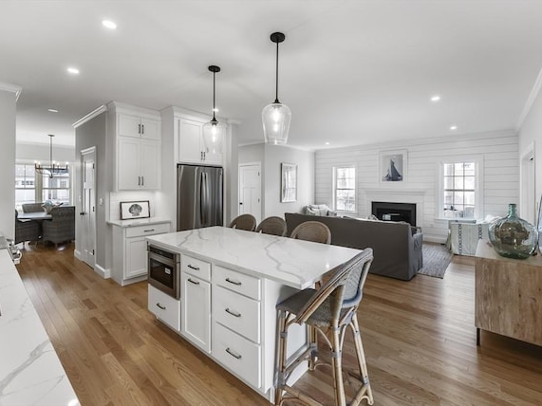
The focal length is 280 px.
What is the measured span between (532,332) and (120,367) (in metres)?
3.23

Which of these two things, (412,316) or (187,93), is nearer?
(412,316)

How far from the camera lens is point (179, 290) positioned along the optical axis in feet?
7.96

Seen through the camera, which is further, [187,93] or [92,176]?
[92,176]

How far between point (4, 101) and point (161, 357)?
3597 millimetres

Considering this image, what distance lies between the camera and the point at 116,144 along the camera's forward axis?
4.09m

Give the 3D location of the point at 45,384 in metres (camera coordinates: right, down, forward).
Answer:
(-0.54, 0.44, 0.68)

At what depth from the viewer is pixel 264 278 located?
1.72 m

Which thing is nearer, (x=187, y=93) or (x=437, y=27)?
(x=437, y=27)

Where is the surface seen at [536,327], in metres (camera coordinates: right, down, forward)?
(2.07, 0.97, 2.13)

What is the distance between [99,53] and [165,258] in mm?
2017

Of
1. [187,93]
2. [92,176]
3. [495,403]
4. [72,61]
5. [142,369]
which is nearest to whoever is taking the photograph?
[495,403]

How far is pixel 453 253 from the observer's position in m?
5.71

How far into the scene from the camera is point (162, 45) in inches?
98.2

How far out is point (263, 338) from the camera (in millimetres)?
1736

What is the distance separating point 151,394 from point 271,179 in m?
6.11

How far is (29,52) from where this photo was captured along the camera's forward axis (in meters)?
2.64

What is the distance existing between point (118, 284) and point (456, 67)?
198 inches

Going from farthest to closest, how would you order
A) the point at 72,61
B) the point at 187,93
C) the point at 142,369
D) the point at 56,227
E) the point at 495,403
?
the point at 56,227 > the point at 187,93 > the point at 72,61 > the point at 142,369 > the point at 495,403

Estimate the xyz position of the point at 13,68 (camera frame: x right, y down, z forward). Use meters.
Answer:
(-2.69, -1.40, 2.96)

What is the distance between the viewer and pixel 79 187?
521cm

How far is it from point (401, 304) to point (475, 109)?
345cm

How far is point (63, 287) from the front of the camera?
3.85m
